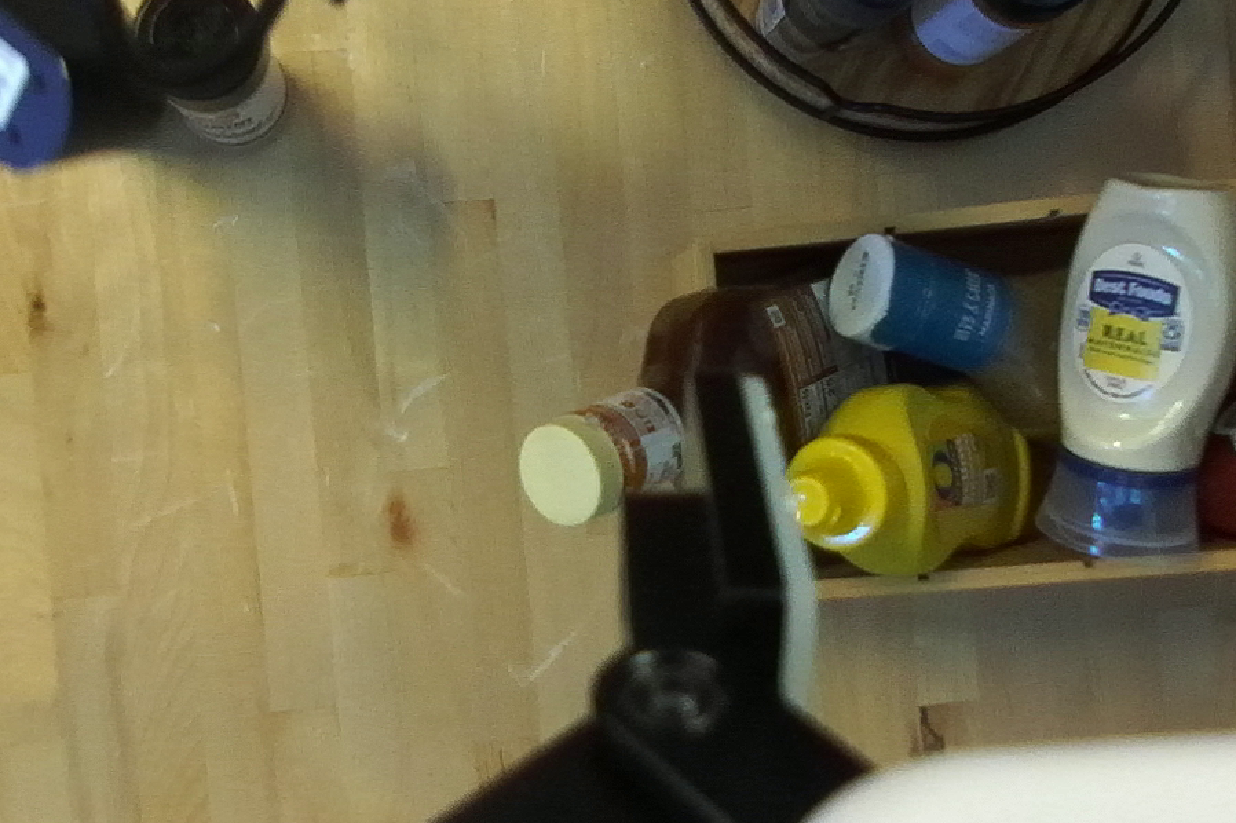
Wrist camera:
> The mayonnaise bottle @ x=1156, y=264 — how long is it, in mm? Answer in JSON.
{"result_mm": 138}
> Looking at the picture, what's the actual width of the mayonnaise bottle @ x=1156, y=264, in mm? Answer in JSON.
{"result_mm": 58}
